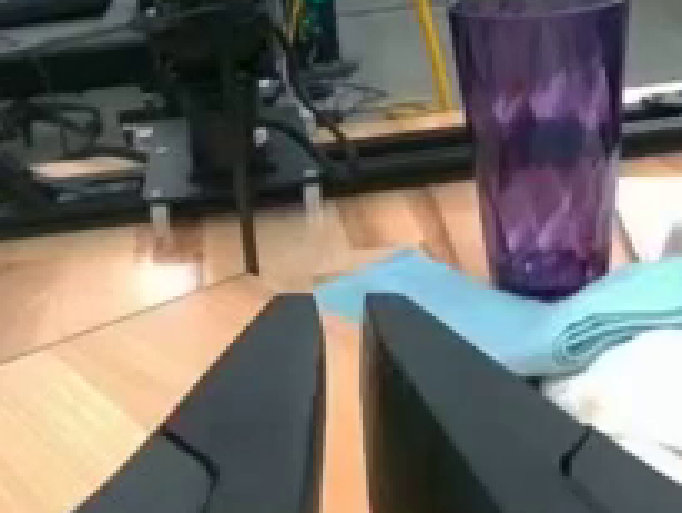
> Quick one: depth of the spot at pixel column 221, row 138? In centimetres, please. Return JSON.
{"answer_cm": 75.1}
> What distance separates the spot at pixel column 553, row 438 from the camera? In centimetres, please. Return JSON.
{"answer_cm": 7.7}
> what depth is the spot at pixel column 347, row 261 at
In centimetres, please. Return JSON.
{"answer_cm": 66.4}
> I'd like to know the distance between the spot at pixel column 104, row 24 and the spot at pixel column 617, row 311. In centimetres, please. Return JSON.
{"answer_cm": 88.4}
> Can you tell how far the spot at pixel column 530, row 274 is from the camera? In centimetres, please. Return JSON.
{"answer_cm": 57.5}
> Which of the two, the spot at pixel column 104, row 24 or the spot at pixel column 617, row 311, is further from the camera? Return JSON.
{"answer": "spot at pixel column 104, row 24"}
